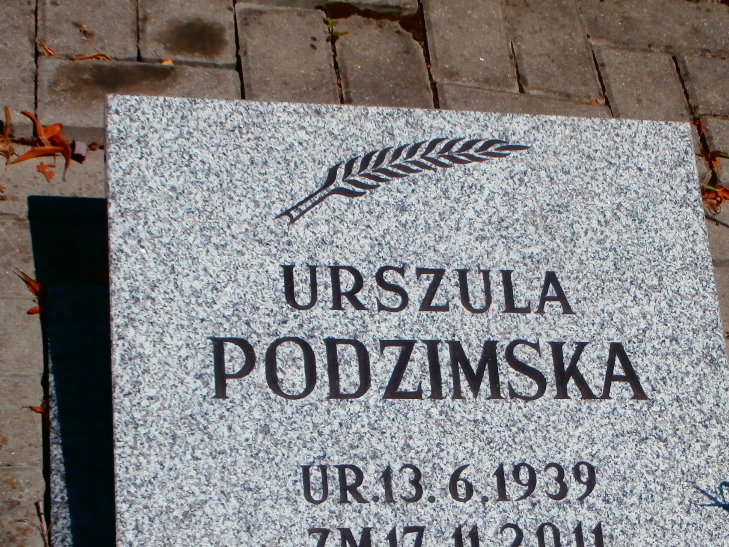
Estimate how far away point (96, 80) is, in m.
1.74
